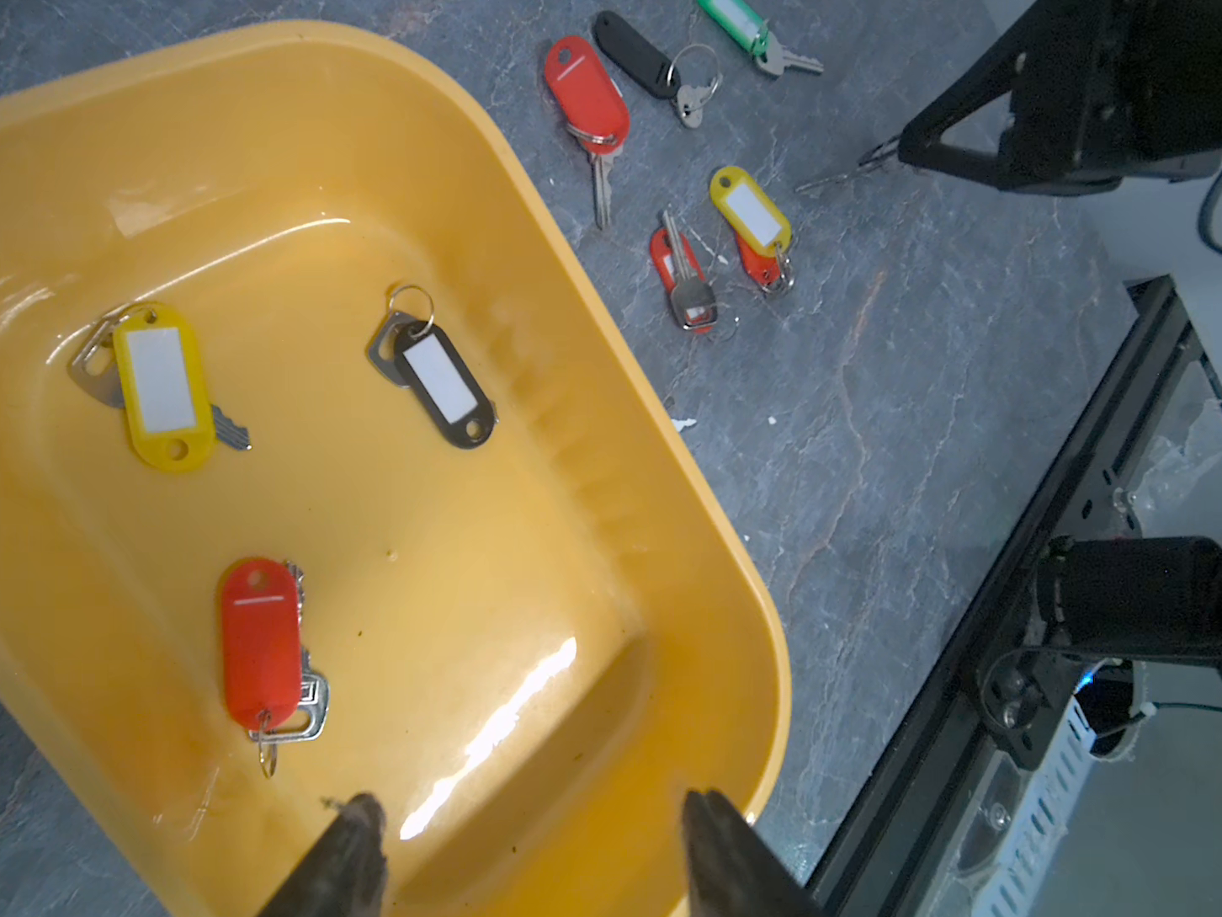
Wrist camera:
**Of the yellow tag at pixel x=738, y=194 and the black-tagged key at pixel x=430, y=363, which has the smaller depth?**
The black-tagged key.

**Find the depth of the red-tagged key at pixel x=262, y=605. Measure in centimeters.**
About 17.8 cm.

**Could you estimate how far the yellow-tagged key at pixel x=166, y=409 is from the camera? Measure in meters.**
About 0.173 m.

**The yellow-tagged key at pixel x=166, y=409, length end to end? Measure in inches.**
About 2.0 in.

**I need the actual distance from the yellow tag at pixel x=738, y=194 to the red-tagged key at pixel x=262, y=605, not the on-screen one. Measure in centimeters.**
About 27.2 cm.

